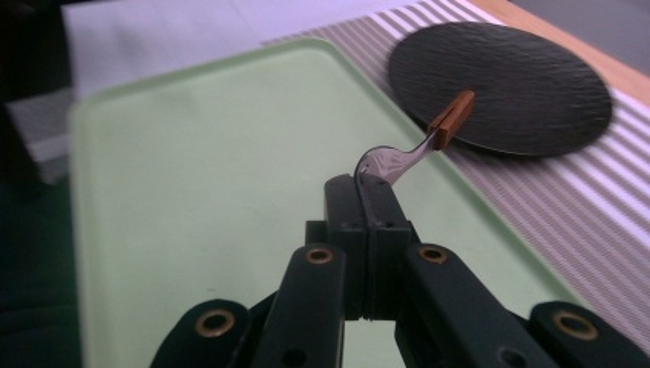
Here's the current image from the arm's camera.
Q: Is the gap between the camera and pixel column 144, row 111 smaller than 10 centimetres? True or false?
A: false
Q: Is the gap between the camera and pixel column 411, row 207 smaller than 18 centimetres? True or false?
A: false
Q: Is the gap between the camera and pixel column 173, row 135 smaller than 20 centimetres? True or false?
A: false
